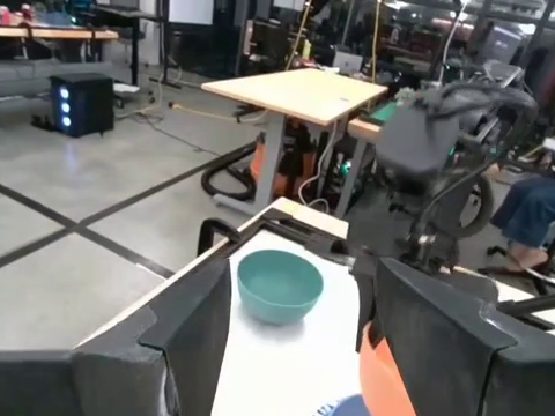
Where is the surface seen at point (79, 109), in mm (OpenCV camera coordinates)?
(-1693, -843, 3134)

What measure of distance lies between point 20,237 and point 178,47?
11.887 feet

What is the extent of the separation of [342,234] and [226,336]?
93.4cm

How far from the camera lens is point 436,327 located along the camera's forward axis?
0.074 m

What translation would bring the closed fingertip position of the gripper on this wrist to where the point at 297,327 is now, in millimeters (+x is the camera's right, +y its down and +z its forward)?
(28, 191, 549)

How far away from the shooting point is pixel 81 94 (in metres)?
3.091

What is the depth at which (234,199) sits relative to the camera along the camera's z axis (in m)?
2.753

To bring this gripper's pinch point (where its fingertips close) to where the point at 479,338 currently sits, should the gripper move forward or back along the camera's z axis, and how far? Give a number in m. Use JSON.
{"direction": "back", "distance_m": 0.048}

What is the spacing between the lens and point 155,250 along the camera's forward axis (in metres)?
2.115

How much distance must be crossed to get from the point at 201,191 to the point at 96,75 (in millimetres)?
1482

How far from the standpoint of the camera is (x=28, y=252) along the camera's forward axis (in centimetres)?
187.4

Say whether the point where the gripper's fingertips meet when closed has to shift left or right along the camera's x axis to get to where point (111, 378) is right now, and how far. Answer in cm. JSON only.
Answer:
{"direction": "left", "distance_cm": 2.6}

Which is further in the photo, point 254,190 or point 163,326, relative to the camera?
point 254,190

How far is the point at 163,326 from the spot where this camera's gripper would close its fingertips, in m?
0.052

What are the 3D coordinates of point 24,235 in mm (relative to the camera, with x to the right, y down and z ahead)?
(-1385, 149, 1995)

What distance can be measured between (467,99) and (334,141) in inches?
96.97

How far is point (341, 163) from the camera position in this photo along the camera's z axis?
9.452ft

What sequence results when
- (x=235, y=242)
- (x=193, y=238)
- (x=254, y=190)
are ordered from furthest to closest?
(x=254, y=190) > (x=193, y=238) > (x=235, y=242)

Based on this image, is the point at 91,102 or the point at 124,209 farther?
the point at 91,102

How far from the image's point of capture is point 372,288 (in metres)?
0.394

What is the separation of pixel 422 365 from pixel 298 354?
1.840ft

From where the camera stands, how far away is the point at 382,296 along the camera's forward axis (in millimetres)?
99

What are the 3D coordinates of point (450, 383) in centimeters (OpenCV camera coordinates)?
(3.2, 3.3, 7.0)

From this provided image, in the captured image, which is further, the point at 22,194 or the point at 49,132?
the point at 49,132

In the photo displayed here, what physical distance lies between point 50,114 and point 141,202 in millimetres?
1681

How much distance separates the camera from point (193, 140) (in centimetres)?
382.6

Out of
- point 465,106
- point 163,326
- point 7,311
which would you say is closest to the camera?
point 163,326
